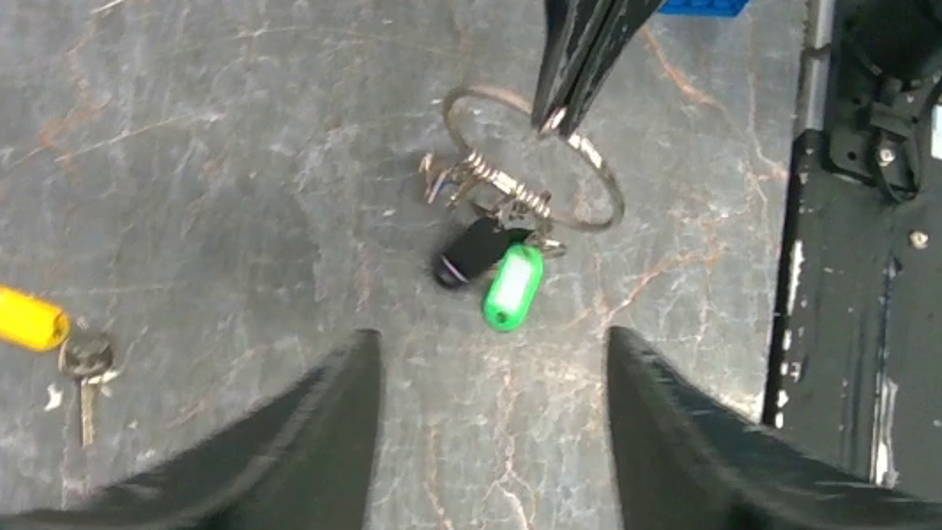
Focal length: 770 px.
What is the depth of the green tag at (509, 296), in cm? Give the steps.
Real span ≈ 4.8 cm
Endpoints: (495, 329), (533, 245)
Span in the image = √((533 − 495)² + (329 − 245)²) = 92 px
Depth = focal length × real span / span in the image = 770 × 4.8 / 92 = 40.2 cm
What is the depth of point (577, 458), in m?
0.39
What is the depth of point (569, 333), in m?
0.41
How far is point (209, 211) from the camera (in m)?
0.39
